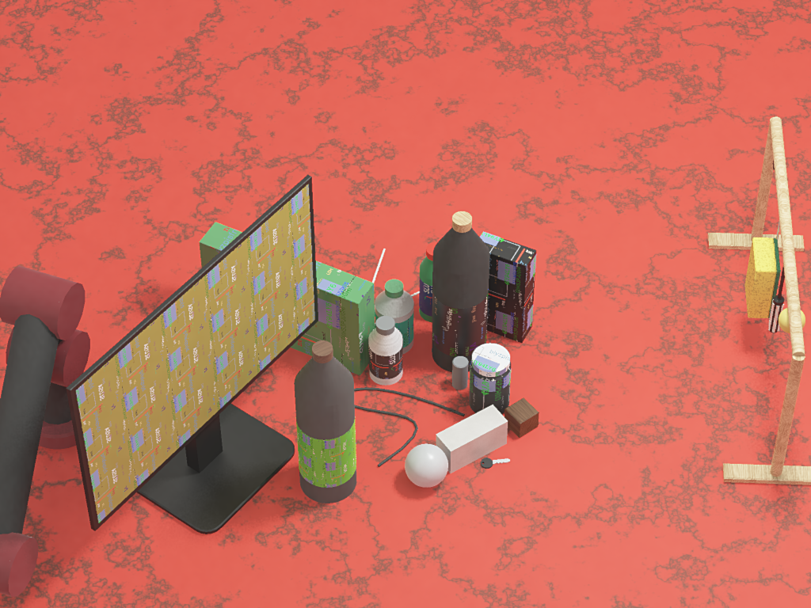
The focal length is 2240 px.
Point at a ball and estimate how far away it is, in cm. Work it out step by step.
Pixel: (426, 465)
Endpoints: (426, 444), (426, 487)
Apparent size = 487 - 444 = 43 px
True size ~ 6.5 cm
Distance from the camera = focal length * true size / apparent size = 2240 * 6.5 / 43 = 338.6 cm
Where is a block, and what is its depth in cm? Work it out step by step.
Pixel: (473, 438)
Endpoints: (444, 453), (506, 420)
Apparent size = sqrt((506 - 444)**2 + (453 - 420)**2) = 70 px
True size ~ 11.2 cm
Distance from the camera = focal length * true size / apparent size = 2240 * 11.2 / 70 = 358.4 cm
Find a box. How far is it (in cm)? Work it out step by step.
Pixel: (510, 287)
Endpoints: (489, 286), (534, 288)
Apparent size = sqrt((534 - 489)**2 + (288 - 286)**2) = 45 px
True size ~ 7.2 cm
Distance from the camera = focal length * true size / apparent size = 2240 * 7.2 / 45 = 358.4 cm
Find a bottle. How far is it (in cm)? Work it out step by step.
Pixel: (459, 293)
Endpoints: (433, 291), (488, 292)
Apparent size = sqrt((488 - 433)**2 + (292 - 291)**2) = 55 px
True size ~ 8.6 cm
Distance from the camera = focal length * true size / apparent size = 2240 * 8.6 / 55 = 350.3 cm
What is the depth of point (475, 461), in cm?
347.2
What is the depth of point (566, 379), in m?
3.58
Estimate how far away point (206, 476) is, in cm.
344.0
